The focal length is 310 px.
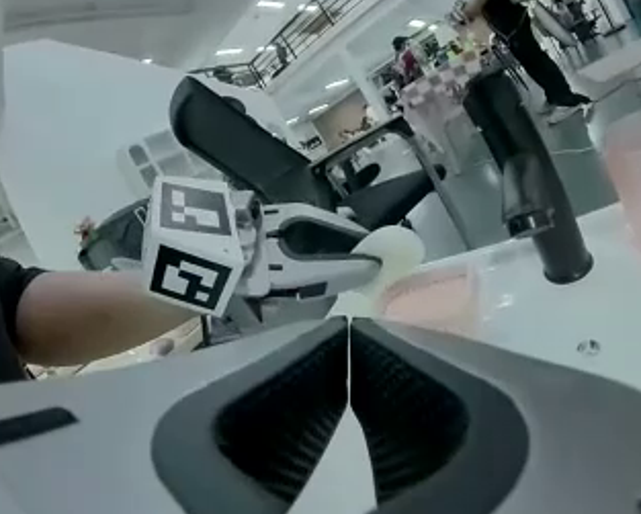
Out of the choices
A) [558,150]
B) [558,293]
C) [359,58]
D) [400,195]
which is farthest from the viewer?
[359,58]

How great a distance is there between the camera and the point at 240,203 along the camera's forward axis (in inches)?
10.23

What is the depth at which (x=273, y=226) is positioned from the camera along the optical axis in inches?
11.68

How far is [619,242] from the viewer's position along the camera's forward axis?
205 millimetres

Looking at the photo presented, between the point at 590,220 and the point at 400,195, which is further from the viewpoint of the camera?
the point at 400,195

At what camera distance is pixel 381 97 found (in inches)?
219.30

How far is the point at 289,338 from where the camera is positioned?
97mm

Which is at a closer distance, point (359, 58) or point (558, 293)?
point (558, 293)

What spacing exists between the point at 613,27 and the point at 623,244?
5.855m

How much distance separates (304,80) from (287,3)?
1989mm

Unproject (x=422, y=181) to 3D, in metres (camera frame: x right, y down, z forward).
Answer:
(0.313, -0.224, 0.892)

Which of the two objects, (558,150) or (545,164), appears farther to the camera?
(558,150)

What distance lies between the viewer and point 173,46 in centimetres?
663.9

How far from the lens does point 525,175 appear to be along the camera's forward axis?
0.543 ft

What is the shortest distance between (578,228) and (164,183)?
34.5 centimetres

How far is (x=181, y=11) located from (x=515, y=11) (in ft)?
25.005

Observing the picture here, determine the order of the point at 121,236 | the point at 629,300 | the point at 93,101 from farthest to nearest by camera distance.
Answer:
1. the point at 93,101
2. the point at 121,236
3. the point at 629,300

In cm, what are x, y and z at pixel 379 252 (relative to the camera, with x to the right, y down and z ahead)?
(5.4, -0.3, 28.2)

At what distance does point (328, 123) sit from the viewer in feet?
23.814

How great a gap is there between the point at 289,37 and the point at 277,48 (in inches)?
16.32

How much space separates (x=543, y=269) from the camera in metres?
0.244

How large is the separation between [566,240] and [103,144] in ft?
12.872

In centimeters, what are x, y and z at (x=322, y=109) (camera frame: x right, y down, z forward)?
(0.6, -371.3, 724.0)
